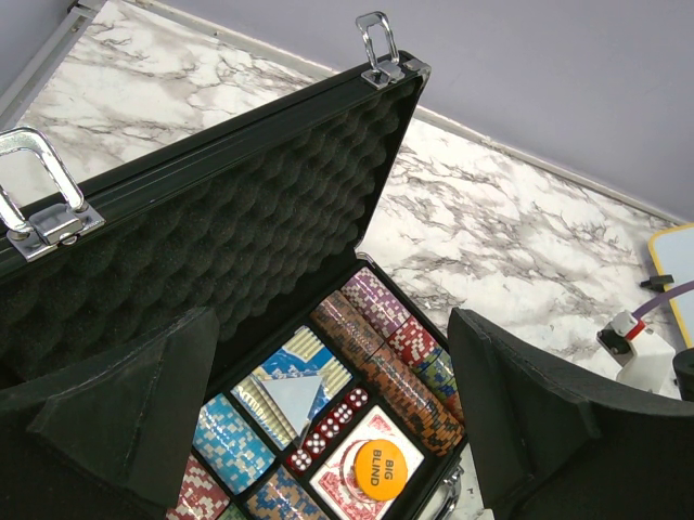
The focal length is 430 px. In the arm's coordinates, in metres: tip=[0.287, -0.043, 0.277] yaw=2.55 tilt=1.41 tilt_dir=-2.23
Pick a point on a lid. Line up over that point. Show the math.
Lid: pixel (246, 213)
Going straight down, the gripper lands at: (239, 422)
Error right in the image ≈ -0.028 m
Error up in the image ≈ 0.098 m
Image right, in the arm's axes = (cos(yaw), sin(yaw)) = (cos(2.55), sin(2.55)) = (-0.830, 0.558)
Image up, in the arm's axes = (-sin(yaw), cos(yaw)) = (-0.558, -0.830)
Move = error right * image right + error up * image up = -0.028 * (-0.830, 0.558) + 0.098 * (-0.558, -0.830) = (-0.031, -0.097) m
Goal = tip + move = (0.287, -0.043) + (-0.031, -0.097) = (0.256, -0.140) m
Length of the move = sqrt((-0.031)^2 + (-0.097)^2) = 0.102 m
Already lined up (within 0.02 m)? 0.102 >= 0.02, so no
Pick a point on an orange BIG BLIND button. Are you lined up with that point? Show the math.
Orange BIG BLIND button: pixel (380, 463)
Going straight down, the gripper lands at: (239, 422)
Error right in the image ≈ 0.122 m
Error up in the image ≈ -0.024 m
Image right, in the arm's axes = (cos(yaw), sin(yaw)) = (cos(2.55), sin(2.55)) = (-0.830, 0.558)
Image up, in the arm's axes = (-sin(yaw), cos(yaw)) = (-0.558, -0.830)
Move = error right * image right + error up * image up = 0.122 * (-0.830, 0.558) + (-0.024) * (-0.558, -0.830) = (-0.088, 0.088) m
Goal = tip + move = (0.287, -0.043) + (-0.088, 0.088) = (0.199, 0.045) m
Length of the move = sqrt((-0.088)^2 + 0.088^2) = 0.124 m
Lined up (within 0.02 m)? 0.124 >= 0.02, so no
